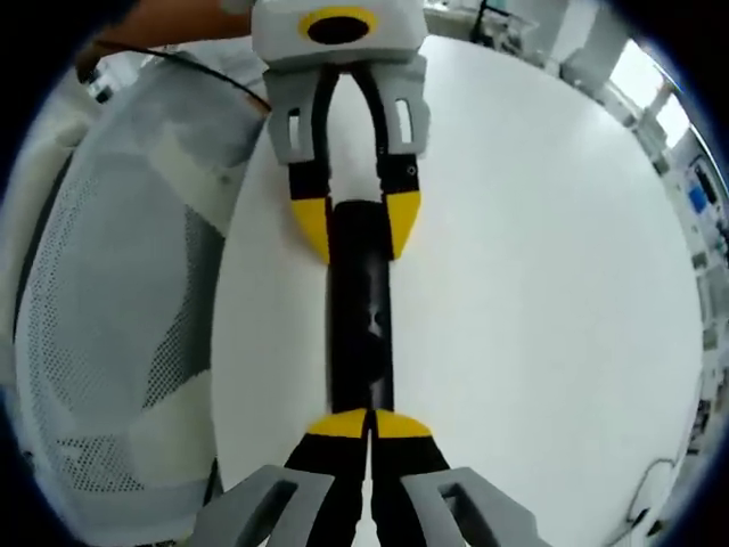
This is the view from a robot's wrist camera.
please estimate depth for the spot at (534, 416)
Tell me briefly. It's about 13.4 cm away.
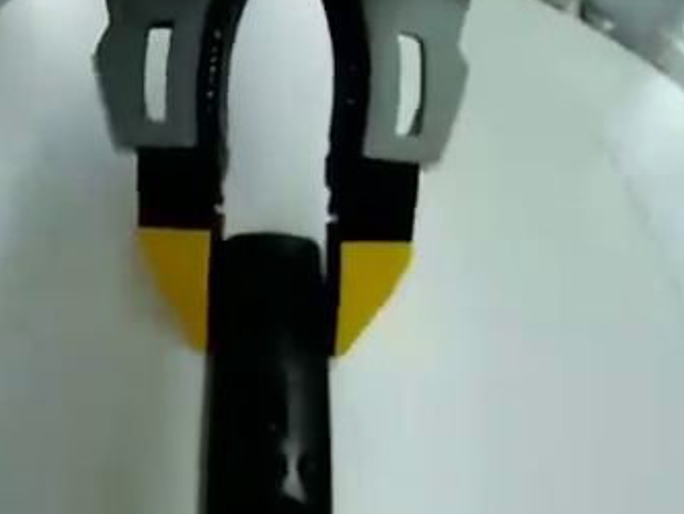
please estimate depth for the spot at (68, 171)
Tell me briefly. It's about 17.8 cm away.
